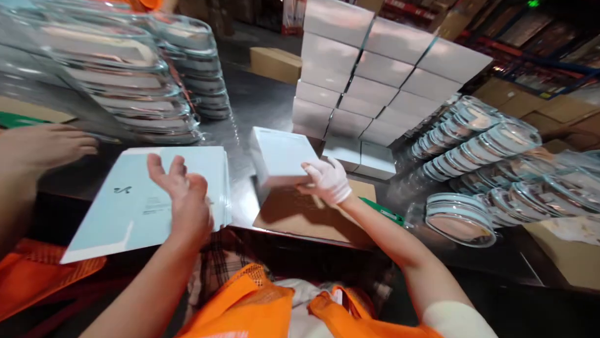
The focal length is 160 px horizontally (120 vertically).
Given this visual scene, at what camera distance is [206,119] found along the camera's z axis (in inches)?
28.09

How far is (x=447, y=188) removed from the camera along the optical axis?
0.607 metres

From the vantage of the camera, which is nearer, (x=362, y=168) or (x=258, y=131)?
(x=258, y=131)

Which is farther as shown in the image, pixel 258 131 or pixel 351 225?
pixel 351 225

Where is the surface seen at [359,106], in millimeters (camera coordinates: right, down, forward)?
(192, -268, 474)

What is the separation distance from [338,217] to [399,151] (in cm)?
72.0

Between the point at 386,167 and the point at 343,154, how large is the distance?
164 millimetres

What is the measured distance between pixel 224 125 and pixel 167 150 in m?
0.303

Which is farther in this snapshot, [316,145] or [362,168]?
[316,145]

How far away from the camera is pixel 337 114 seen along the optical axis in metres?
0.530

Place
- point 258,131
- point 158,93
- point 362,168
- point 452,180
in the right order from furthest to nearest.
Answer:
point 452,180 → point 362,168 → point 158,93 → point 258,131

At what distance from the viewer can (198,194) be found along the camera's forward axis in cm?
23.0

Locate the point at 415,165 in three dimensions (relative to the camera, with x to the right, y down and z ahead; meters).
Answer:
(0.599, -0.026, 0.721)

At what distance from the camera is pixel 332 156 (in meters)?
0.523

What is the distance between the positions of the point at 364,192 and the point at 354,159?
0.503ft

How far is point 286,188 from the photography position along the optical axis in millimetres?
480

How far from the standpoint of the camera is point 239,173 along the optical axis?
20.96 inches

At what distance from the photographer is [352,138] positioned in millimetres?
611

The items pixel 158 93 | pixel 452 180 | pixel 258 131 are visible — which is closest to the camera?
pixel 258 131

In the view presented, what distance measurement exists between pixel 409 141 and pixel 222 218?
1006 mm

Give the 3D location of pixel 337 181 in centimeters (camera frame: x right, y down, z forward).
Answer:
(8.3, 3.4, 32.6)

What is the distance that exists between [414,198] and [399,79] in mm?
697

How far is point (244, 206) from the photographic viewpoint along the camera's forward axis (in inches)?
17.16
